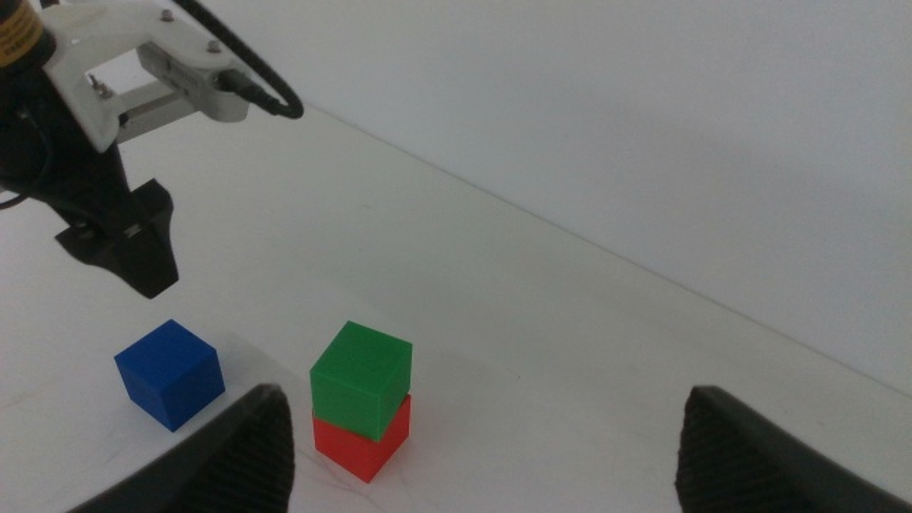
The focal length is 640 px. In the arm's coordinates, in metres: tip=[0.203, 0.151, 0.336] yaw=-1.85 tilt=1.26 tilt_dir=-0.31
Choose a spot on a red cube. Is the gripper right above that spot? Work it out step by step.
Red cube: pixel (362, 455)
Where the gripper would land: below the picture
Error right in the picture ≈ -0.040 m
Error up in the picture ≈ 0.193 m
Picture right, in the arm's axes = (cos(yaw), sin(yaw)) = (cos(-1.85), sin(-1.85)) = (-0.276, -0.961)
Picture up, in the arm's axes = (-sin(yaw), cos(yaw)) = (0.961, -0.276)
Move = error right × picture right + error up × picture up = -0.040 × (-0.276, -0.961) + 0.193 × (0.961, -0.276) = (0.197, -0.015) m
New position = tip + move = (0.203, 0.151) + (0.197, -0.015) = (0.400, 0.136) m
Length of the move = √(0.197² + (-0.015)²) = 0.198 m
Lined up (within 0.02 m)? 0.198 ≥ 0.02, so no
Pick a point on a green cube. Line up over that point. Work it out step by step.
Green cube: pixel (362, 368)
Where the gripper would land: below the picture
Error right in the picture ≈ -0.043 m
Error up in the picture ≈ 0.209 m
Picture right, in the arm's axes = (cos(yaw), sin(yaw)) = (cos(-1.85), sin(-1.85)) = (-0.276, -0.961)
Picture up, in the arm's axes = (-sin(yaw), cos(yaw)) = (0.961, -0.276)
Move = error right × picture right + error up × picture up = -0.043 × (-0.276, -0.961) + 0.209 × (0.961, -0.276) = (0.213, -0.016) m
New position = tip + move = (0.203, 0.151) + (0.213, -0.016) = (0.416, 0.135) m
Length of the move = √(0.213² + (-0.016)²) = 0.214 m
Lined up before moving (within 0.02 m)? 0.214 ≥ 0.02, so no
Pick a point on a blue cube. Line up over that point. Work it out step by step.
Blue cube: pixel (168, 368)
Where the gripper would land: below the picture
Error right in the picture ≈ -0.183 m
Error up in the picture ≈ 0.236 m
Picture right, in the arm's axes = (cos(yaw), sin(yaw)) = (cos(-1.85), sin(-1.85)) = (-0.276, -0.961)
Picture up, in the arm's axes = (-sin(yaw), cos(yaw)) = (0.961, -0.276)
Move = error right × picture right + error up × picture up = -0.183 × (-0.276, -0.961) + 0.236 × (0.961, -0.276) = (0.277, 0.111) m
New position = tip + move = (0.203, 0.151) + (0.277, 0.111) = (0.480, 0.262) m
Length of the move = √(0.277² + 0.111²) = 0.298 m
Lined up before moving (within 0.02 m)? 0.298 ≥ 0.02, so no
